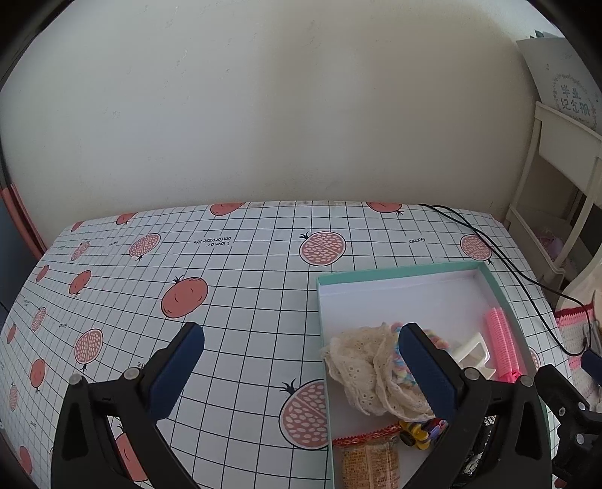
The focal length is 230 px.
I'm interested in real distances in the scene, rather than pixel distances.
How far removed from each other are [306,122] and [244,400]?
1.364 ft

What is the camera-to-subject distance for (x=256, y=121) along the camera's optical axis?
361 mm

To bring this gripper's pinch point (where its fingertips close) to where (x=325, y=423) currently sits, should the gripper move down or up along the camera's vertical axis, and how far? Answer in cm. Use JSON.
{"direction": "down", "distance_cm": 10.8}

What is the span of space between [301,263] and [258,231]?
9.9 cm

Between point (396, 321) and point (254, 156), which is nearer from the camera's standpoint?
point (396, 321)

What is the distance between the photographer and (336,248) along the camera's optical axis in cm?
31.7

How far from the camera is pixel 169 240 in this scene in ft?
1.184

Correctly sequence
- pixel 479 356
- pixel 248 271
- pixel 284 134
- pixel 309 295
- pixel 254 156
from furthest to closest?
pixel 254 156 → pixel 284 134 → pixel 248 271 → pixel 309 295 → pixel 479 356

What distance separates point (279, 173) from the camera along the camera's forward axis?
43.1cm

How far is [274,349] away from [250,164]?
1.147 feet

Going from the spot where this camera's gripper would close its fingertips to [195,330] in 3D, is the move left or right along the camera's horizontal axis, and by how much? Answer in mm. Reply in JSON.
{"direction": "left", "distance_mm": 49}

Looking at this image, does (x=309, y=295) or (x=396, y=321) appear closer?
(x=396, y=321)

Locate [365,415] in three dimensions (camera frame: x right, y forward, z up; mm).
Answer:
(58, 163, -138)

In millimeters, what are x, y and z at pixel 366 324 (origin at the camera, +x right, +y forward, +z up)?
(69, 228, -69)

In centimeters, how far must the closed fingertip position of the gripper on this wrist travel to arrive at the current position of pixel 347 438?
11.8

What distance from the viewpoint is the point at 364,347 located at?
0.573 feet

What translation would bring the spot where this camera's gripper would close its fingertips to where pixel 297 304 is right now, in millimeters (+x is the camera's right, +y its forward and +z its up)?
(-3, 126, -17)

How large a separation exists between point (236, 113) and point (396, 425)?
0.491 m

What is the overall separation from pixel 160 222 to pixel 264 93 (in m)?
0.320

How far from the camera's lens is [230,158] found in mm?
415

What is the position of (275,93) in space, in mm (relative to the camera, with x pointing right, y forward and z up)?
(-42, 323, 285)

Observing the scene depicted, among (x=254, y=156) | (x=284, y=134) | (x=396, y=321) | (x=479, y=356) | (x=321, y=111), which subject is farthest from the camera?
(x=254, y=156)

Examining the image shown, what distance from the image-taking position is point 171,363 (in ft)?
0.236

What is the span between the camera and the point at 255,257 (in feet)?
1.035

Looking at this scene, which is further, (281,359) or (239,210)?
(239,210)

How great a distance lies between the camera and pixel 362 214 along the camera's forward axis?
369 millimetres

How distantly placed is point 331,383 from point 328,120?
0.392 metres
